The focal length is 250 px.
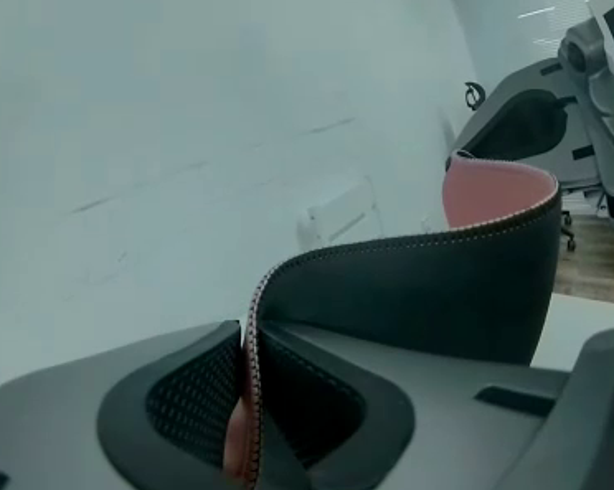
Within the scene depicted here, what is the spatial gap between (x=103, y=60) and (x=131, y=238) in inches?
16.27

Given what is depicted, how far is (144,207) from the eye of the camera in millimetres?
455

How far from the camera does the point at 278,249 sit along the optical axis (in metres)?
0.72

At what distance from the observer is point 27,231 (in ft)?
0.95

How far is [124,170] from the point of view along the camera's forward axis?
1.354ft

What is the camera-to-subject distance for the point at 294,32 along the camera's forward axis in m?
0.68

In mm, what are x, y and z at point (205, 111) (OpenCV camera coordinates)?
(-240, -330, 519)

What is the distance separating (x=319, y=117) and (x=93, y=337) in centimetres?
90.9

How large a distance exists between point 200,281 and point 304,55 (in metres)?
0.81

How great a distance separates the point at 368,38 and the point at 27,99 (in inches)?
53.88

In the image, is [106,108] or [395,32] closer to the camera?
[106,108]

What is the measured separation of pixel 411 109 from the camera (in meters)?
1.31

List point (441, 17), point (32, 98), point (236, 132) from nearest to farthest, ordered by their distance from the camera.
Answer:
point (32, 98) → point (236, 132) → point (441, 17)

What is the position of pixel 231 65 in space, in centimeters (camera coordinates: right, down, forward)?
(-18.3, -48.8, 54.5)

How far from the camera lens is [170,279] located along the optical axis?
516 mm

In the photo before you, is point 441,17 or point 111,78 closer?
point 111,78

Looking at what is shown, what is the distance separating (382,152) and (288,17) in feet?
2.25

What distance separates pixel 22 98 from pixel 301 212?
0.78m

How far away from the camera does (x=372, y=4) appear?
1.02m

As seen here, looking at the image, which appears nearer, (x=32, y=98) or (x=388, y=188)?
(x=32, y=98)

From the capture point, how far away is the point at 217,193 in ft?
1.88

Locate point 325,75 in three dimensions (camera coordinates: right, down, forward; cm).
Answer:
(9.8, -61.6, 80.3)

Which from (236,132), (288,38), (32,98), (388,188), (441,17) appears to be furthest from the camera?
(441,17)
